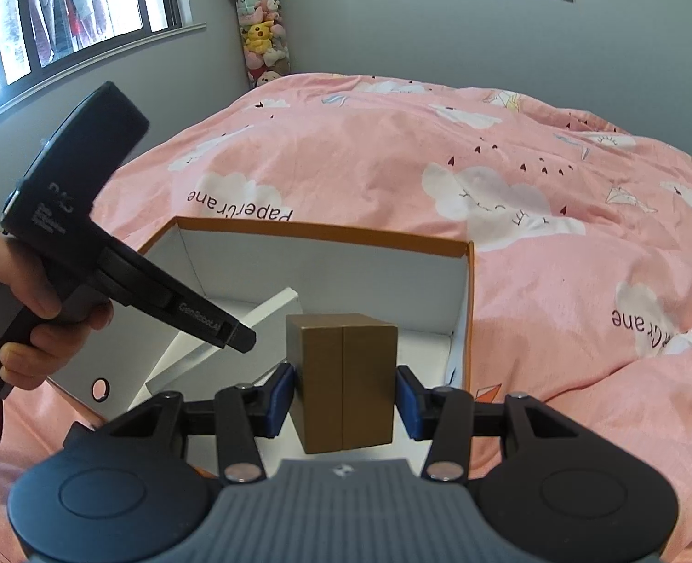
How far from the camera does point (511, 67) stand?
121.2cm

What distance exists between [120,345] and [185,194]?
0.262 metres

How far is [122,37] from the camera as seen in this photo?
37.59 inches

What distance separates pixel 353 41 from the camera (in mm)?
1396

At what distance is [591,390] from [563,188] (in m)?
0.344

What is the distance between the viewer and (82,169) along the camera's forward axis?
0.365 feet

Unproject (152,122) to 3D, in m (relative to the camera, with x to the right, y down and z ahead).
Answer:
(-0.855, -0.701, 1.209)

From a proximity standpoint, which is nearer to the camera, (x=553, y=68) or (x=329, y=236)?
(x=329, y=236)

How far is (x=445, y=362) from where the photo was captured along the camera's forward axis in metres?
0.289

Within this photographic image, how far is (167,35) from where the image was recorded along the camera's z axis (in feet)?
3.576

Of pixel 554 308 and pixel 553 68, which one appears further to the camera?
pixel 553 68

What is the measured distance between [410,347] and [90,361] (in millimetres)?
286

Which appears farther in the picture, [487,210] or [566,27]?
[566,27]

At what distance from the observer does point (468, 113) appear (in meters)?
0.637

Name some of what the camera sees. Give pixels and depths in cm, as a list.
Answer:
- brown box (346,377): 11.7 cm

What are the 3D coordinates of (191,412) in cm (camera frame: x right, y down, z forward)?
(-4.2, 3.5, 8.1)

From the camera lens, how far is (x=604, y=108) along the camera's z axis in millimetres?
1116

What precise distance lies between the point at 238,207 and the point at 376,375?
1.202 feet
